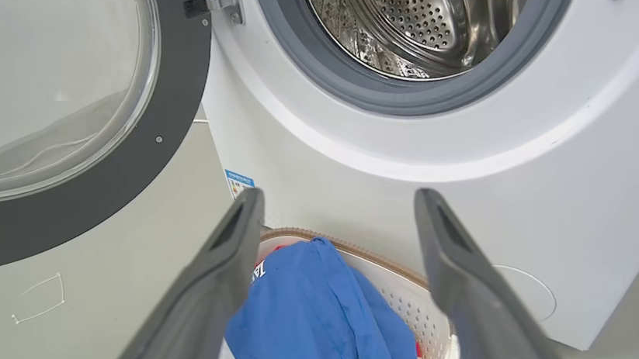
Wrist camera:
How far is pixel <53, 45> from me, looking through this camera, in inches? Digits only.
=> 15.2
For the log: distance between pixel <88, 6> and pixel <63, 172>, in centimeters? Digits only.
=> 17.5
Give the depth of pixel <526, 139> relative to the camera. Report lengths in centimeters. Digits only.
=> 38.0
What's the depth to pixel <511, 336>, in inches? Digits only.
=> 2.6
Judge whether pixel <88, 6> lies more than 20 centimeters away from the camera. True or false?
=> true
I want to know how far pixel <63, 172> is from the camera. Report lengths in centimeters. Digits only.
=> 41.5
